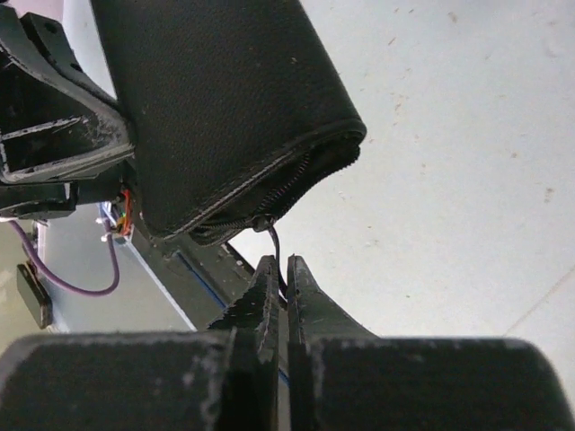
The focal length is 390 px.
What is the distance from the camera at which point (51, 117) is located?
213 mm

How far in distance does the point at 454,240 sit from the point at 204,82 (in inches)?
6.69

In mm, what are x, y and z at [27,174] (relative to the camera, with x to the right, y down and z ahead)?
(-144, -23, 213)

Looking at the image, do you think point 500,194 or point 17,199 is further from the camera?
point 17,199

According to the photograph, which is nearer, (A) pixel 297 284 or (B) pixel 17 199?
(A) pixel 297 284

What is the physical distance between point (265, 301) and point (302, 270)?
29 mm

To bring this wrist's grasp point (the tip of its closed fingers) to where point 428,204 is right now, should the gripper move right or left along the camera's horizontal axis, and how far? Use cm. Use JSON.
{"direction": "right", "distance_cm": 8.9}

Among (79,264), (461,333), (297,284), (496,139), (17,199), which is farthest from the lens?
(79,264)

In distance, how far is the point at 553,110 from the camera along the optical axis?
0.630ft

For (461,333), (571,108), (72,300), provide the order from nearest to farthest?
(571,108)
(461,333)
(72,300)

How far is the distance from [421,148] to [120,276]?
18.57 inches

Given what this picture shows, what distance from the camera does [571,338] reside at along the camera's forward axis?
0.659 feet

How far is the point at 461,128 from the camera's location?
0.731 feet

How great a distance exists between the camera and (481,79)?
21.2 centimetres

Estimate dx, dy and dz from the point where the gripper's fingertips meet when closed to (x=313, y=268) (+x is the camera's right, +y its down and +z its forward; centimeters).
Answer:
(2.1, 2.5, 16.4)

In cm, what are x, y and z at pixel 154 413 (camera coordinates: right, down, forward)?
(-1.0, 1.6, 3.0)

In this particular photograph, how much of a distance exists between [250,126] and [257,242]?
214mm

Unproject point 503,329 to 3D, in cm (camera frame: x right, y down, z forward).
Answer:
(12.6, 6.7, 22.3)

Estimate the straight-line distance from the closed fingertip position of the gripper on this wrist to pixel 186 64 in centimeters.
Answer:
9.9

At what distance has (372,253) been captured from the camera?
0.275 meters

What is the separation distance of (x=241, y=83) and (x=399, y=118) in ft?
0.426

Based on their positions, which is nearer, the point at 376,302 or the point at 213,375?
the point at 213,375

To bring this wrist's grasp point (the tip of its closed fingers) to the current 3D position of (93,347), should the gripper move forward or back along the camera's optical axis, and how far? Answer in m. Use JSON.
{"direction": "back", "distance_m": 0.116}

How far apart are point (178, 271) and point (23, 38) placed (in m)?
0.282

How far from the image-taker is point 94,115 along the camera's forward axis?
0.203 metres

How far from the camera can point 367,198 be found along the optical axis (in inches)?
10.67

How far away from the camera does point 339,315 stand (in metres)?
0.086
